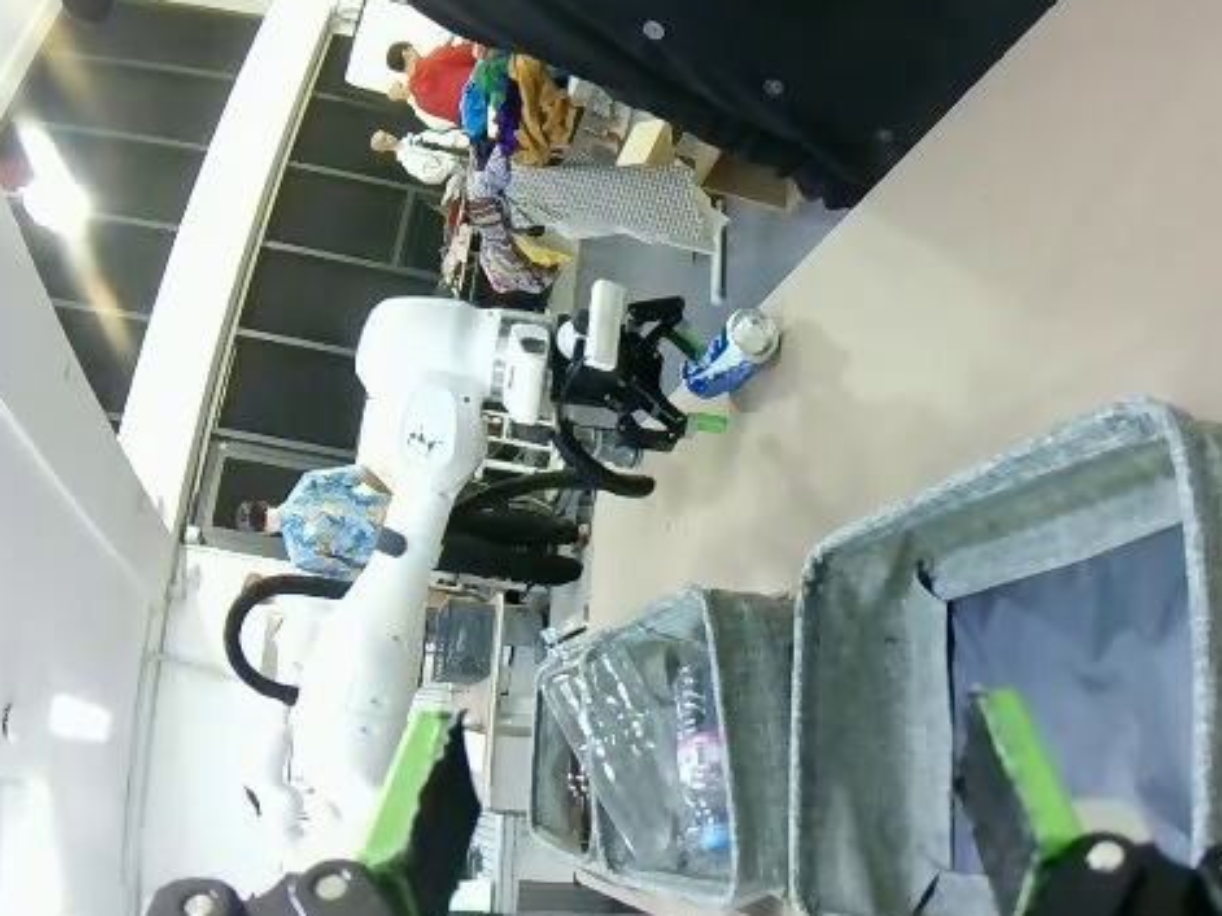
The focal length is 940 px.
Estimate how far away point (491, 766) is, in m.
2.35
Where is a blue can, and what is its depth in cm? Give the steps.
Pixel: (745, 341)
Edge pixels: (695, 393), (770, 318)
Apparent size = sqrt((770 - 695)^2 + (393 - 318)^2) = 106 px
True size ≈ 10.3 cm
Distance = focal length * true size / apparent size = 940 * 10.3 / 106 = 91.3 cm
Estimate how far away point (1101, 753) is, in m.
0.40
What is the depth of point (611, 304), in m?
0.78
